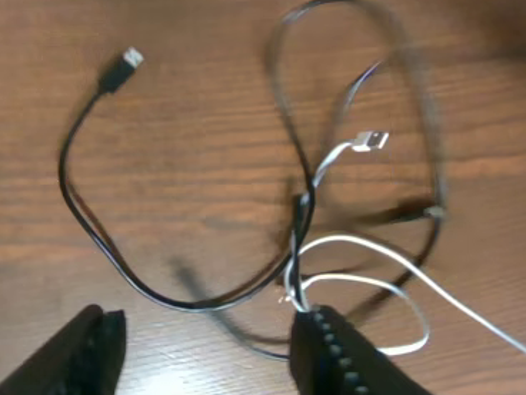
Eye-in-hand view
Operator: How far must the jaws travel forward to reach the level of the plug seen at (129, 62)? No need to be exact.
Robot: around 0.28 metres
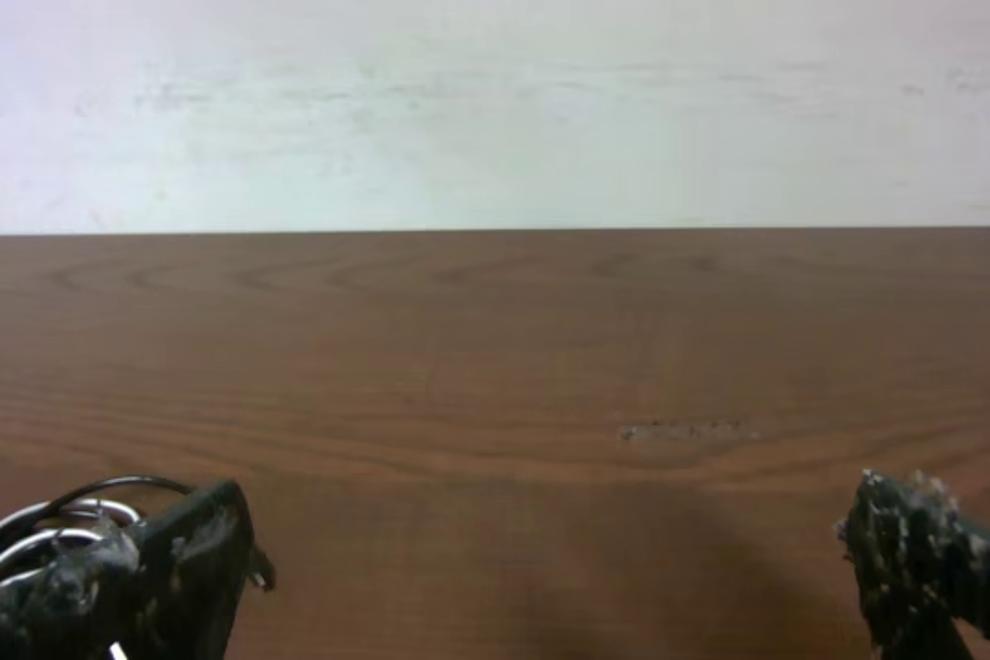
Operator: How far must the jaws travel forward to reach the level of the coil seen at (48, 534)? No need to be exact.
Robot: around 0.15 metres
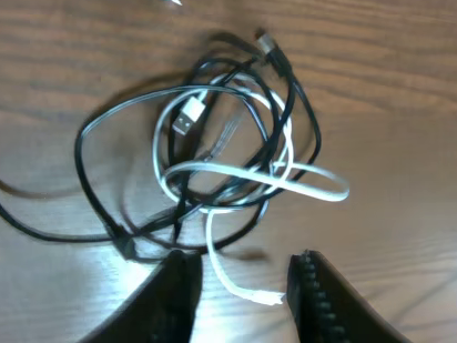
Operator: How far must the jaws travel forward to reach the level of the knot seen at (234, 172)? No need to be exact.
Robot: around 0.16 metres
